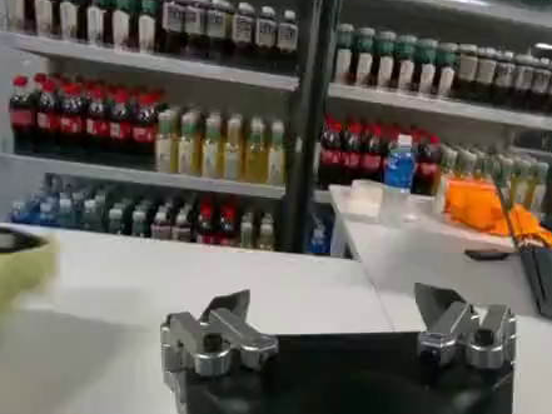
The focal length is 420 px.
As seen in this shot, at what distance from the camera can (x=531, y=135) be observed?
1.569 m

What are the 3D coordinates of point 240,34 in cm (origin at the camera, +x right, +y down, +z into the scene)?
(-10.7, -54.8, 133.9)

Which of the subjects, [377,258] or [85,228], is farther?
[85,228]

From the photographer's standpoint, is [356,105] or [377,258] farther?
[356,105]

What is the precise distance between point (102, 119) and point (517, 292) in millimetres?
1264

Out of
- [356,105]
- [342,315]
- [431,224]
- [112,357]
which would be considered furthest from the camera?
[356,105]

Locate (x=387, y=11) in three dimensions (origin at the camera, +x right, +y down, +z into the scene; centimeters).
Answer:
(39.9, -69.7, 144.2)

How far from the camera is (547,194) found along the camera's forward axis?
4.708 feet

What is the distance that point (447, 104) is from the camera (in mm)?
1358

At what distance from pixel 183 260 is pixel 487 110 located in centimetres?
120.5

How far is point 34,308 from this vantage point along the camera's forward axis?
485mm

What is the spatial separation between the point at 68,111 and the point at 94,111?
0.076 metres

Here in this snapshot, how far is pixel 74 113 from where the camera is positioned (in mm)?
1371

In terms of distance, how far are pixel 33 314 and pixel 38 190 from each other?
130.5 centimetres

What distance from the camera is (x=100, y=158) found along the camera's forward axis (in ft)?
4.637

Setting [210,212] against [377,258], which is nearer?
[377,258]

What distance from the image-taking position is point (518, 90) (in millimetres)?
1379

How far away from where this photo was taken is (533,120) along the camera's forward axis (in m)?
1.382

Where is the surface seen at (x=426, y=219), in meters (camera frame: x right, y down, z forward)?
(0.385, 0.032, 1.023)

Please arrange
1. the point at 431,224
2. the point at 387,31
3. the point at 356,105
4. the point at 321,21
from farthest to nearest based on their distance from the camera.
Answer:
the point at 356,105 → the point at 387,31 → the point at 321,21 → the point at 431,224

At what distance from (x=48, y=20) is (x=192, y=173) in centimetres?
60.8

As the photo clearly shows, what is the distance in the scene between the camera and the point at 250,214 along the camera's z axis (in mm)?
1550

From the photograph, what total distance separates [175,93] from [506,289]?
137.0 cm
